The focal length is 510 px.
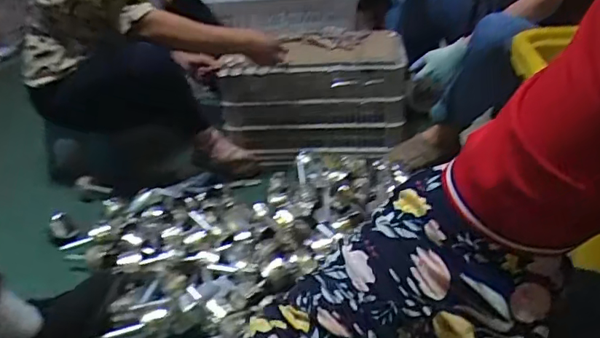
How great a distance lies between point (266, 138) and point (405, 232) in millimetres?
1132

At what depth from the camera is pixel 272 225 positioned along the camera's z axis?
43.36 inches

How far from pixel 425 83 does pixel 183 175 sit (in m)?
0.722

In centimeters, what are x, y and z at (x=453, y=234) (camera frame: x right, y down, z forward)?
(8.5, 3.6, 28.3)

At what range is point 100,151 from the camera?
1435 millimetres

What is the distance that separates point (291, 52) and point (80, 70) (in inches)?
20.55

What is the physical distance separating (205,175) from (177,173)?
0.272 meters

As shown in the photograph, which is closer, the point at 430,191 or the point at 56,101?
the point at 430,191

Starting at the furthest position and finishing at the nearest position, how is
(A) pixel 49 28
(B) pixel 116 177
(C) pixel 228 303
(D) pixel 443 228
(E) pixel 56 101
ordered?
(B) pixel 116 177 → (E) pixel 56 101 → (A) pixel 49 28 → (C) pixel 228 303 → (D) pixel 443 228

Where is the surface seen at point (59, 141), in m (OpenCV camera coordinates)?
(-0.671, -0.076, 1.421)

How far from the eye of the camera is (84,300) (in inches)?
36.83

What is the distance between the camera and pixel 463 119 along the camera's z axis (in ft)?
4.300

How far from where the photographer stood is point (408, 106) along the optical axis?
1.371 meters

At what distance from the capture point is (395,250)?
11.45 inches

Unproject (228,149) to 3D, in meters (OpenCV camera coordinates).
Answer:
(-0.201, -0.054, 1.432)

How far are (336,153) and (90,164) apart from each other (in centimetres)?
69.9

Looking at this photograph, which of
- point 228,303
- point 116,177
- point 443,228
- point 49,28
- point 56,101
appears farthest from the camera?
point 116,177

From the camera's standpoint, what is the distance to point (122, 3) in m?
1.067

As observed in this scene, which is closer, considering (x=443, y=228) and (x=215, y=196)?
(x=443, y=228)

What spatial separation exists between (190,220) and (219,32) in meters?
0.446

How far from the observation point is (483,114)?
129.0 centimetres

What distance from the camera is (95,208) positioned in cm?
135.0

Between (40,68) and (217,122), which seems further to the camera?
(217,122)
